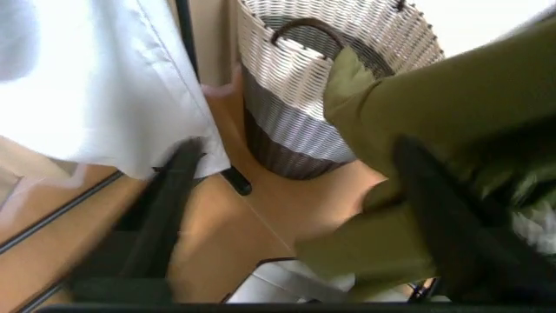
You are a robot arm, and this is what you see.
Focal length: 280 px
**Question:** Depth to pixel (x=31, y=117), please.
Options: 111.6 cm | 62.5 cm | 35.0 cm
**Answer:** 35.0 cm

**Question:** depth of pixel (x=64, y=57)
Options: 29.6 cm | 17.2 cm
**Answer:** 29.6 cm

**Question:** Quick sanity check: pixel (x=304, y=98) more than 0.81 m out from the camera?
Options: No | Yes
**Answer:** No

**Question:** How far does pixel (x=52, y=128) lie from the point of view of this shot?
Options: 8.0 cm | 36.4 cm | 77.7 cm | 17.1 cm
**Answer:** 36.4 cm

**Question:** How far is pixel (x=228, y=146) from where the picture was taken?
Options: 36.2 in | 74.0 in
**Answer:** 36.2 in

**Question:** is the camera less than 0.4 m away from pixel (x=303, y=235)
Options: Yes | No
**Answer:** No

